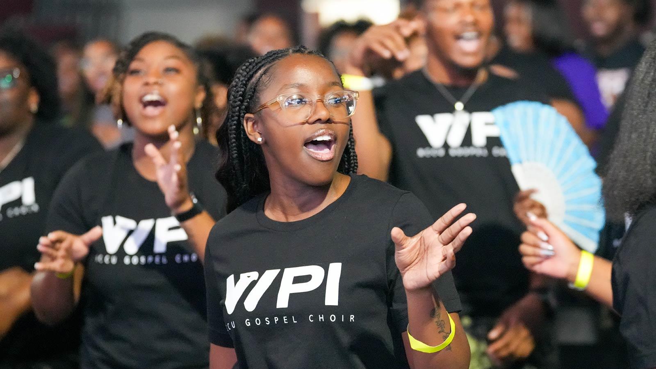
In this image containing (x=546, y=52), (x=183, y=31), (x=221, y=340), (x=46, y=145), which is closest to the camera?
(x=221, y=340)

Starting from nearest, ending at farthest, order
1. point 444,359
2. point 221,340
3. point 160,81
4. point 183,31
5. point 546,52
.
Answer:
1. point 444,359
2. point 221,340
3. point 160,81
4. point 546,52
5. point 183,31

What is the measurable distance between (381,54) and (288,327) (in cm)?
157

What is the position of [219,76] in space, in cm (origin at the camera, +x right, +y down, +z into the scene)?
(-57, -57, 473)

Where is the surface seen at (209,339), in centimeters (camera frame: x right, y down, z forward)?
(-37, 49, 283)

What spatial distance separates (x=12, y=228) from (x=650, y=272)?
2.86m

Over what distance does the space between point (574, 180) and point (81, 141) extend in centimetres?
231

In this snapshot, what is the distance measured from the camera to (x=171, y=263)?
3.34 metres

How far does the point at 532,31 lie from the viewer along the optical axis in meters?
6.44

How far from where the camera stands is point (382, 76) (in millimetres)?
4004

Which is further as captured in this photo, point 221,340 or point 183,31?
point 183,31

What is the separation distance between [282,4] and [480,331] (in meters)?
8.88

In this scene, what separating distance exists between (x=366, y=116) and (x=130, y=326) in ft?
4.15

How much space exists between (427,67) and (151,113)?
1.30 meters

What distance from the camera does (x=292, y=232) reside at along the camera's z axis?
2.59m

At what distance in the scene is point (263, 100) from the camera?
2717 mm

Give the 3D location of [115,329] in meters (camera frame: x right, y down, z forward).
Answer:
(-0.80, 0.54, 3.38)

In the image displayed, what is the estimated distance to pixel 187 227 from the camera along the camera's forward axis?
10.4ft

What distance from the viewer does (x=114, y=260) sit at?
3.39m

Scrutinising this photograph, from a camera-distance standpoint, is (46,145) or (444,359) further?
(46,145)

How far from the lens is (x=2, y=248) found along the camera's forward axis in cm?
407

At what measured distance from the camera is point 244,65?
9.45 ft

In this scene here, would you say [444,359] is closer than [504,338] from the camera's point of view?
Yes
